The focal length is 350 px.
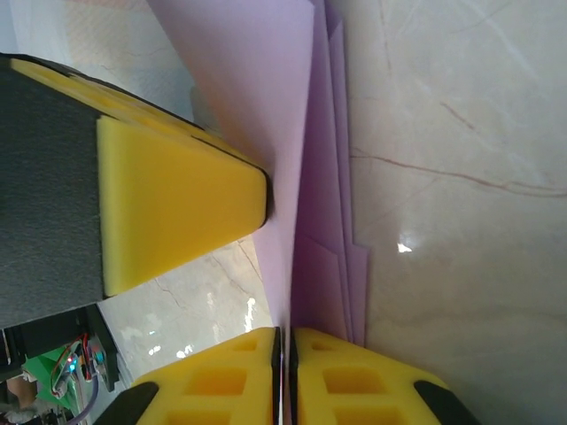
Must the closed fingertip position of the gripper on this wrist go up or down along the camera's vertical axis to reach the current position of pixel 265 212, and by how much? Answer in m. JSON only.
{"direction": "up", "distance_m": 0.035}

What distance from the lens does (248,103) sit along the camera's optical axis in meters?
0.096

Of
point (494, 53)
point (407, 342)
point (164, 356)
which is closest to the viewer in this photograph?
point (494, 53)

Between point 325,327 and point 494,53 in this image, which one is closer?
point 494,53

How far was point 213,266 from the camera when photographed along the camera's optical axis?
13.3cm

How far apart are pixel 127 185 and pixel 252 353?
4.3cm

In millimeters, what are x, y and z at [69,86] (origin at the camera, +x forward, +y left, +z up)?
(70, 42, 26)

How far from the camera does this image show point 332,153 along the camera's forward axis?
0.246 feet

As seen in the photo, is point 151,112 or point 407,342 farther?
point 151,112

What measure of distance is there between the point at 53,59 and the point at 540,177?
35.7 cm

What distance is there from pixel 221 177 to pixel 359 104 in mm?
32

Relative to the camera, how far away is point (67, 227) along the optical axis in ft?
0.210

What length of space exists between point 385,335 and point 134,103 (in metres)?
0.086

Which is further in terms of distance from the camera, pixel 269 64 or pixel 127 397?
pixel 269 64

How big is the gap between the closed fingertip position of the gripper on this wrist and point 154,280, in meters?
0.123

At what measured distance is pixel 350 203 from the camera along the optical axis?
2.96 inches

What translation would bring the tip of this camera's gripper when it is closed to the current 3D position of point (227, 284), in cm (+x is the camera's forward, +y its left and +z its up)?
(3.5, 2.1, 0.9)

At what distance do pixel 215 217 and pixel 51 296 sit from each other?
3.5 cm

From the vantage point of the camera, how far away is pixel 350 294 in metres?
0.080

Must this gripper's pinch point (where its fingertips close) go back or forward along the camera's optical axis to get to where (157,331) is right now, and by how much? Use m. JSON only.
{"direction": "forward", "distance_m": 0.118}

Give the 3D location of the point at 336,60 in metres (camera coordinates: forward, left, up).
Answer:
(0.071, -0.012, 0.031)

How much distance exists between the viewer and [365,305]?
7.8cm

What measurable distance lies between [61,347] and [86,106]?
0.432 metres

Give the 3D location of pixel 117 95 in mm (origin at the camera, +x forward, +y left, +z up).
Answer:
(92, 43, 32)

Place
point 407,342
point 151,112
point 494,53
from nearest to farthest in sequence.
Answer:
point 494,53 → point 407,342 → point 151,112

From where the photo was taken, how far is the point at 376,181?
0.069 meters

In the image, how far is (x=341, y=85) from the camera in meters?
0.071
